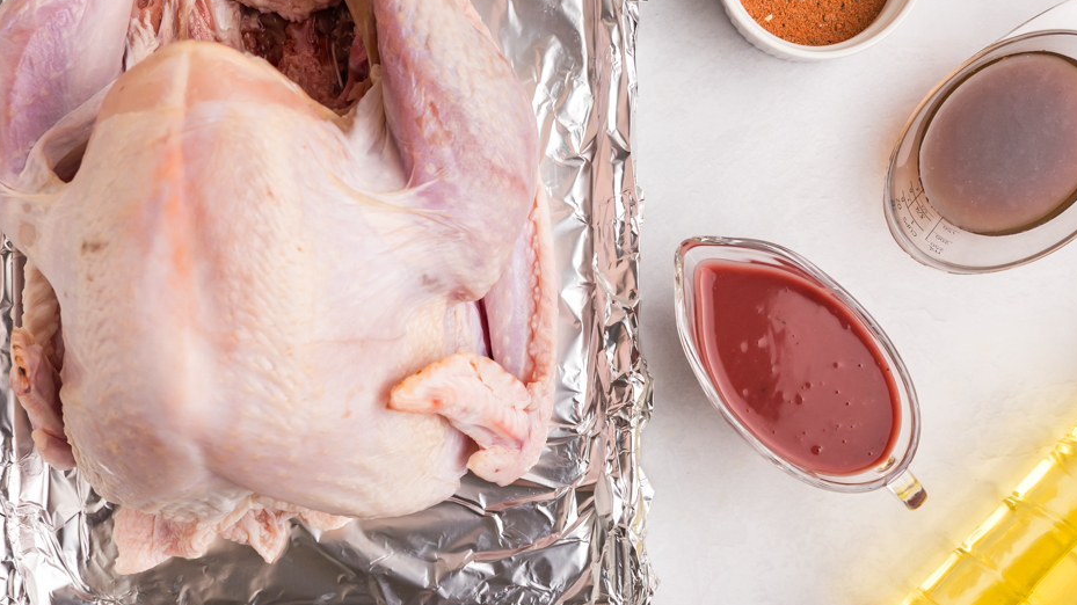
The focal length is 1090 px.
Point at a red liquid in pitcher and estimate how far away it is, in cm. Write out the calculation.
Position in the image: (794, 365)
Edge pixels: (703, 263), (881, 460)
Size in the image = sqrt((881 - 703)^2 + (460 - 263)^2) = 266 px
True size: about 11.0 cm
Depth = focal length * true size / size in the image = 1090 * 11.0 / 266 = 45.1 cm
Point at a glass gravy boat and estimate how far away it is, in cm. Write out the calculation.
Position in the image: (868, 332)
Edge pixels: (684, 243), (924, 498)
Size in the image = sqrt((924 - 684)^2 + (498 - 243)^2) = 350 px
True size: about 14.6 cm
Depth = focal length * true size / size in the image = 1090 * 14.6 / 350 = 45.5 cm
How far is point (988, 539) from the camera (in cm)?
48.3
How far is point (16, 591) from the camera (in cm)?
46.1
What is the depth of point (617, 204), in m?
0.467
